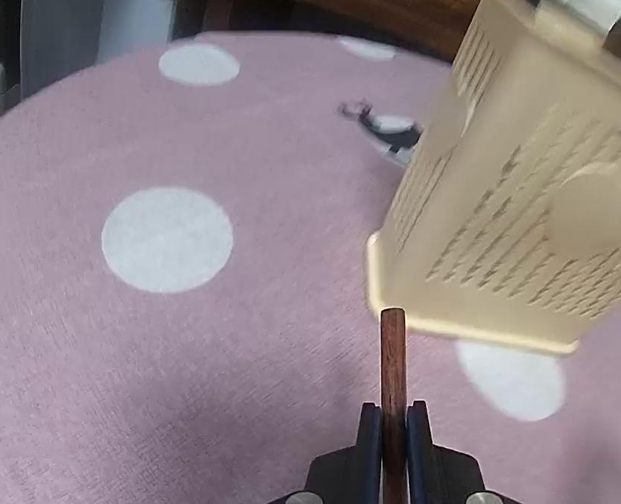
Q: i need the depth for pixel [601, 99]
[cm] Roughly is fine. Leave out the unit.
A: 12
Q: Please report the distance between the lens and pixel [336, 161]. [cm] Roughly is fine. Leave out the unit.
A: 30
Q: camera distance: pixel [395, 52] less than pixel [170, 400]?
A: no
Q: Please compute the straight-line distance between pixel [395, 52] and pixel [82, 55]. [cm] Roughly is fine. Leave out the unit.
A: 66
